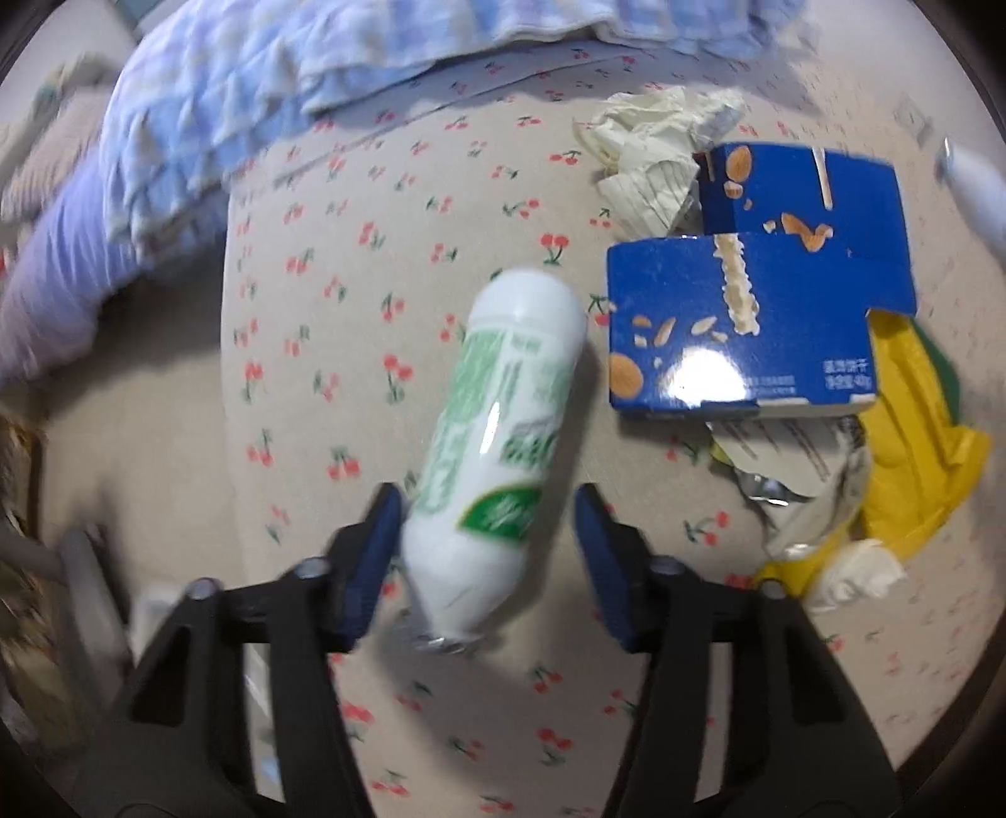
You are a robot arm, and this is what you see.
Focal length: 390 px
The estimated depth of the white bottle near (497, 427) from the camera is ten centimetres.
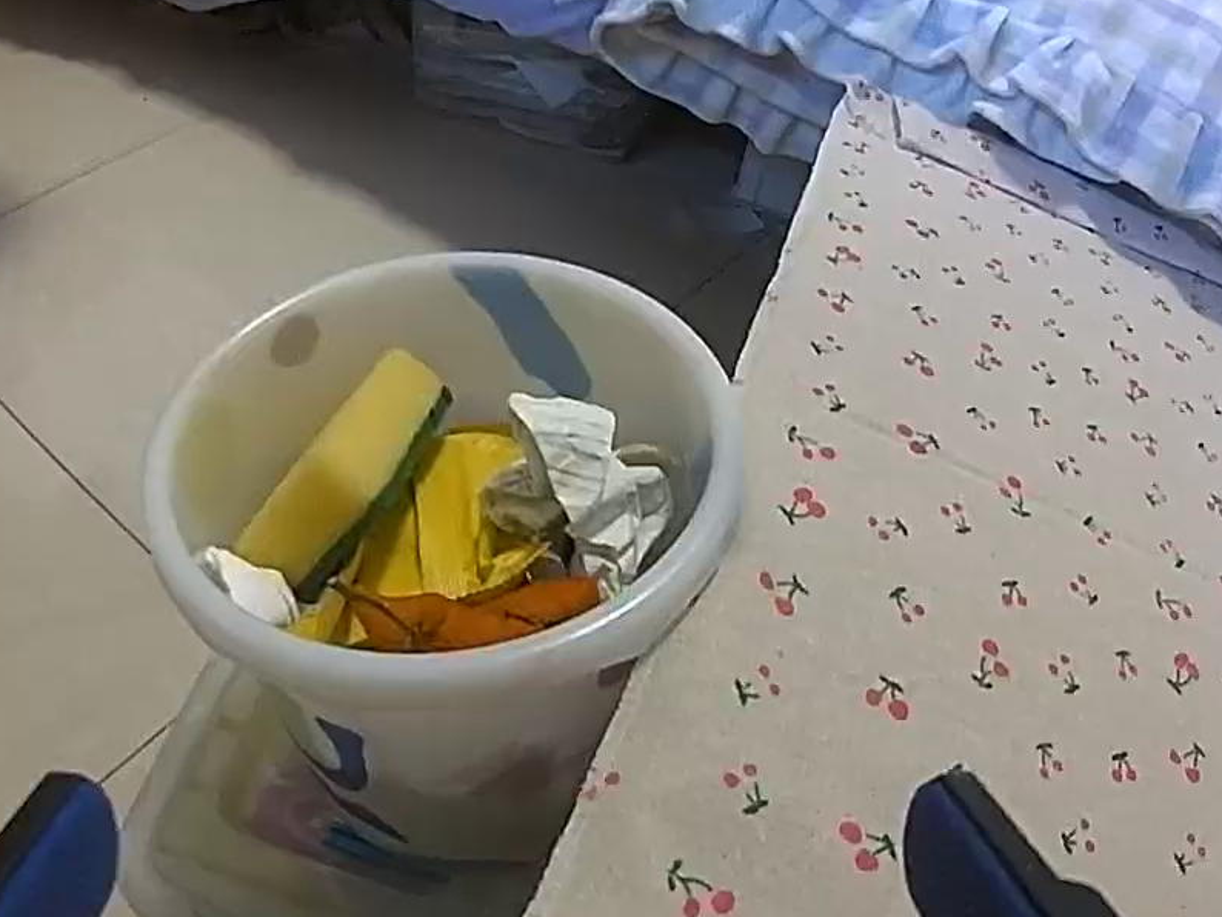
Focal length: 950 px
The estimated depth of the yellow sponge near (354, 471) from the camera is thirty centimetres.
